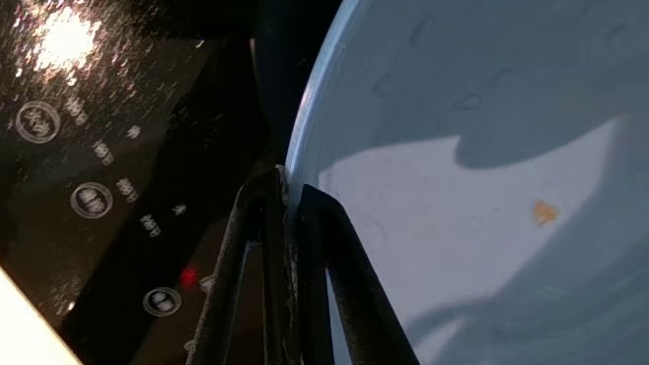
**Find out if pixel (575, 328) is farther than 500 millimeters from the camera**
nope

**For pixel (638, 287) and pixel (258, 53), how much farther from the camera is the first (millimetres)?**
about 36 millimeters

**Pixel (638, 287) and the black cooktop @ (3, 59): distance (millimetres)?**
about 206 millimeters

**Distance to pixel (497, 291) exceeds distance to the black cooktop @ (3, 59) by how much (millimetres)?**
about 42 millimeters

**Is pixel (60, 160) out past 100 millimeters from the camera?**
yep

**At what distance from the camera does pixel (46, 209) appear (millimetres)?**
about 198 millimeters

